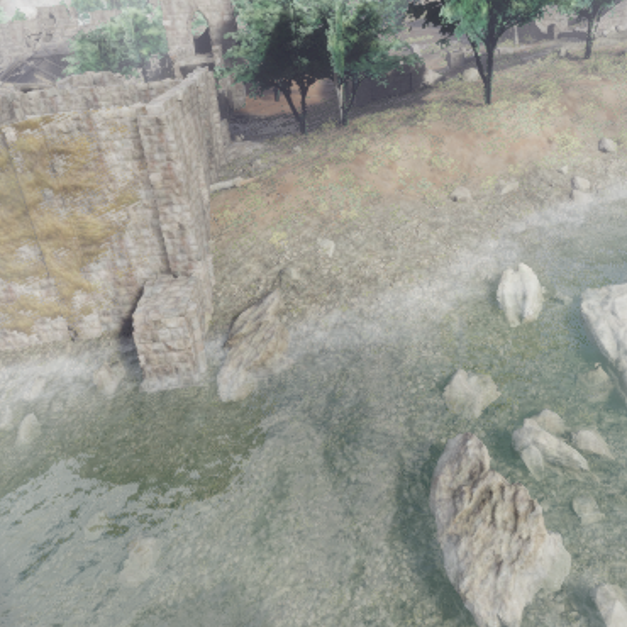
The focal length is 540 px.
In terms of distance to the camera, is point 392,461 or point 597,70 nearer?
point 392,461

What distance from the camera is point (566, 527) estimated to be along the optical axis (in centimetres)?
1495

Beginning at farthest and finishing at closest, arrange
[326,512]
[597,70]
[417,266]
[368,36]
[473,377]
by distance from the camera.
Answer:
[597,70], [368,36], [417,266], [473,377], [326,512]

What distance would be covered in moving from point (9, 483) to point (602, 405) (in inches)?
783

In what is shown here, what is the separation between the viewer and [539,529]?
42.7ft

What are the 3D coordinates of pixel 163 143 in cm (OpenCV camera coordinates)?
(-583, -667, 2044)

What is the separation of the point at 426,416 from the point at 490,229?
1241cm

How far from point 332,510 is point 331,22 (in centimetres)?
2649

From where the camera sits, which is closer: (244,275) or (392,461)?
(392,461)

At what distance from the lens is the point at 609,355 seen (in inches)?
755

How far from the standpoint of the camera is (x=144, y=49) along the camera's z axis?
55005 mm

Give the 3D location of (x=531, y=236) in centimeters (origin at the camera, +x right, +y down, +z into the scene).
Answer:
(1077, -389, 2622)

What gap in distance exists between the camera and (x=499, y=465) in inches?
663

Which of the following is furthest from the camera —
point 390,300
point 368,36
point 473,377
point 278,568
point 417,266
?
point 368,36

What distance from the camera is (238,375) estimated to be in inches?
822

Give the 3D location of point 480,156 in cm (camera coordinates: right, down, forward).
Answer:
(1002, -943, 3111)

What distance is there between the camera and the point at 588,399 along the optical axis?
60.3 ft

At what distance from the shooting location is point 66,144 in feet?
66.8

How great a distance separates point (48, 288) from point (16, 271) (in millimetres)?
1406

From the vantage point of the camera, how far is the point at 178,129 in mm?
21158

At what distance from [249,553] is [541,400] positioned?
10.3 meters

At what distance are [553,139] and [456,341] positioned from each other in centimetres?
1786

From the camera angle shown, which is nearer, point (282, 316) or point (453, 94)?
point (282, 316)
